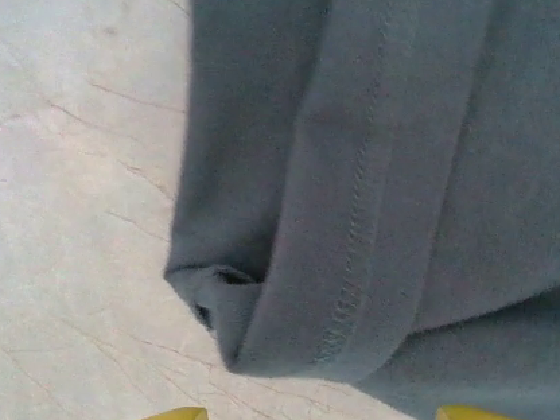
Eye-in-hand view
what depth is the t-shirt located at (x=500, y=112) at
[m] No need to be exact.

0.12

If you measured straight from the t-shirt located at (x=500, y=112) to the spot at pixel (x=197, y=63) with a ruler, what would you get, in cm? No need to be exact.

7

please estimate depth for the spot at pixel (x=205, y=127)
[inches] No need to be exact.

5

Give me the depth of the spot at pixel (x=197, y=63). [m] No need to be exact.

0.13

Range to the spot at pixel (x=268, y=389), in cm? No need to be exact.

15

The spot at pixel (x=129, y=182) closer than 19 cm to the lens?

yep

